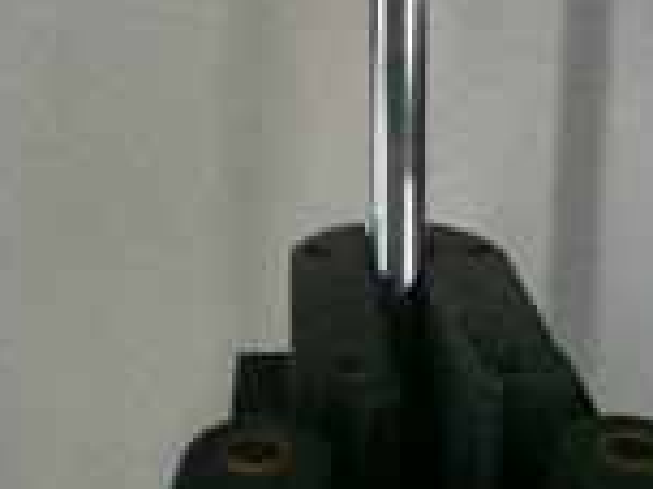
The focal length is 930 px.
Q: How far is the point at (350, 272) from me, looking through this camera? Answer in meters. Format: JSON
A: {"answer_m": 0.096}
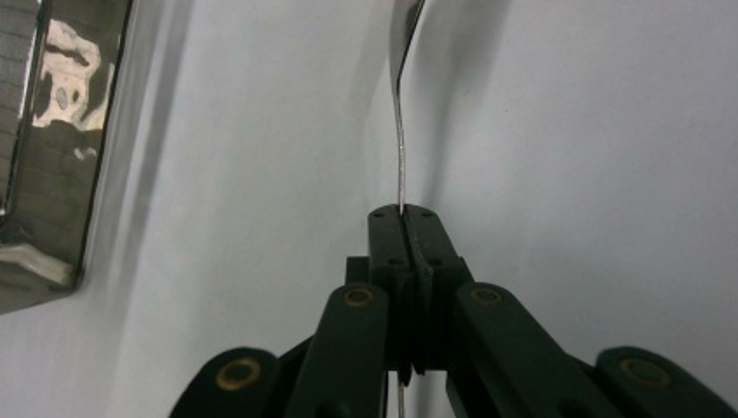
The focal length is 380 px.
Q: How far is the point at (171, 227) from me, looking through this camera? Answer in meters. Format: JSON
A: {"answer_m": 0.143}
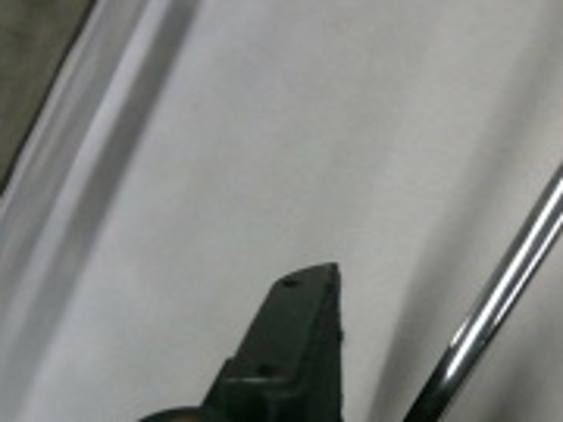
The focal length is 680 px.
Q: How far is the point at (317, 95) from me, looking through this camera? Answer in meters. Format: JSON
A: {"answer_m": 0.150}
